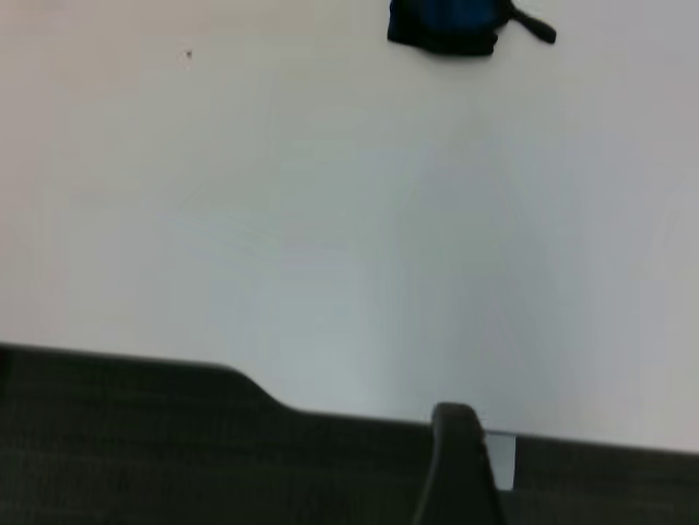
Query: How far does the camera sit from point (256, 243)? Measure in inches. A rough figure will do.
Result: The depth of point (256, 243) is 19 in.
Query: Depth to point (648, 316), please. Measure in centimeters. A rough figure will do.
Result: From where the picture was taken, point (648, 316) is about 45 cm away.
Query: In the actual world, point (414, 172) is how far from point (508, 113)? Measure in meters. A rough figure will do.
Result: From point (414, 172) to point (508, 113) it is 0.09 m.
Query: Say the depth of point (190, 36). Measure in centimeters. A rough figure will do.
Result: The camera is separated from point (190, 36) by 54 cm.
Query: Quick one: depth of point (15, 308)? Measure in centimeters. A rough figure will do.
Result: The camera sees point (15, 308) at a depth of 47 cm.
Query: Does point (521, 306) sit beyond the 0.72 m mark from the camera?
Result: No
